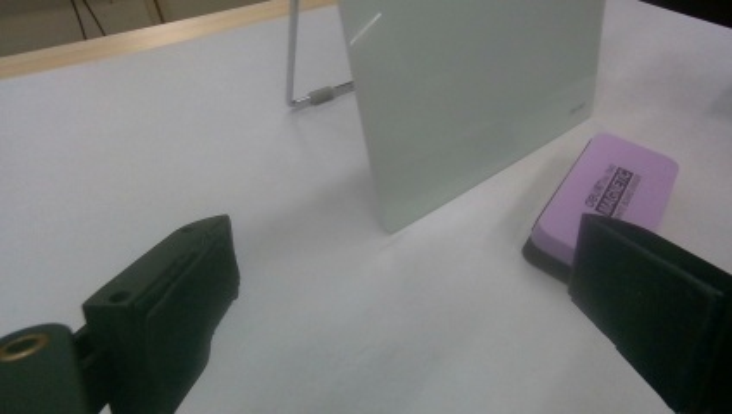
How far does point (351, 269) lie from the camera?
0.204 meters

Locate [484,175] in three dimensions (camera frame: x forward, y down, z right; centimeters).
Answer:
(25.1, -2.2, 7.9)

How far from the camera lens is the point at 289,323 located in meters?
0.183

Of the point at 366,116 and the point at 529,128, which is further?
the point at 529,128

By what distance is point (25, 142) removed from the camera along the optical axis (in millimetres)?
266

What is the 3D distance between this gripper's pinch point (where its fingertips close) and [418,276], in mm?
96

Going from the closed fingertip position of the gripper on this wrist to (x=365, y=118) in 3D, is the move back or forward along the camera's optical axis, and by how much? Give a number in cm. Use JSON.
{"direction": "forward", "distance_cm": 6.8}

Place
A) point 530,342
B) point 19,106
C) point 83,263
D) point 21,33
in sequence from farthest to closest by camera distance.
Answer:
point 21,33, point 19,106, point 83,263, point 530,342

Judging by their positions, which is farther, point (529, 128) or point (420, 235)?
point (529, 128)

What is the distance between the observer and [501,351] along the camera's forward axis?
177 millimetres

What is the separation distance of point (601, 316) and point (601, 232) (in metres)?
0.019

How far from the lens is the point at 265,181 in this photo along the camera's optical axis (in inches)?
9.74

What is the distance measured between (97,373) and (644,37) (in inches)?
21.45

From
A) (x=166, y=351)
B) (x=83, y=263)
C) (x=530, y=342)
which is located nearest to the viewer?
(x=166, y=351)

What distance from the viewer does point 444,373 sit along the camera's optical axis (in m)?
0.169

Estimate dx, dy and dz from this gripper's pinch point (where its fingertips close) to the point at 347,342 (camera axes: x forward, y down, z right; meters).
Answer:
(0.064, 0.057, -0.018)

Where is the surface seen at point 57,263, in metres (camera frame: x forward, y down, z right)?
(0.201, 0.030, -0.167)

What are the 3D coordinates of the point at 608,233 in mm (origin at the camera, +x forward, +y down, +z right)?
(81, 6, 53)

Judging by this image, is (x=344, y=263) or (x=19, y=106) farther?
(x=19, y=106)

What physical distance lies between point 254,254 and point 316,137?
109 mm

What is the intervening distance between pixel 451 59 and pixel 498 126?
0.212 ft

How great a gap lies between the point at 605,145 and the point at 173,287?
0.849 ft

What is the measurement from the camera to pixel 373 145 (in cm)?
19.0

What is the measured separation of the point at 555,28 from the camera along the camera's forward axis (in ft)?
0.792

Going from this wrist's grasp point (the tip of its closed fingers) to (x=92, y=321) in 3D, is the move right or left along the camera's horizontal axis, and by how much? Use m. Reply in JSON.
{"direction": "left", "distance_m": 0.052}

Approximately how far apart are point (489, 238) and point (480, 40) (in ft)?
0.369

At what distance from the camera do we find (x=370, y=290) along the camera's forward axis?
196mm
